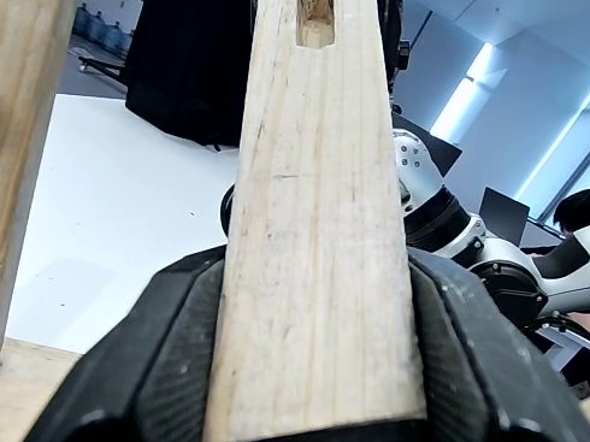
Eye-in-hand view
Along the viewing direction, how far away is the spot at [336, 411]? Its depth is about 6.3 centimetres.
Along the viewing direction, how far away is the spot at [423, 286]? Its depth is about 7.0 centimetres.
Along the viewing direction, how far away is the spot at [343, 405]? Its depth is about 6.4 centimetres.
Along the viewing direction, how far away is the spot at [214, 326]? Its depth is about 7.6 centimetres.
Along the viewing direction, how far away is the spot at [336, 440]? Its depth is about 6.5 centimetres.
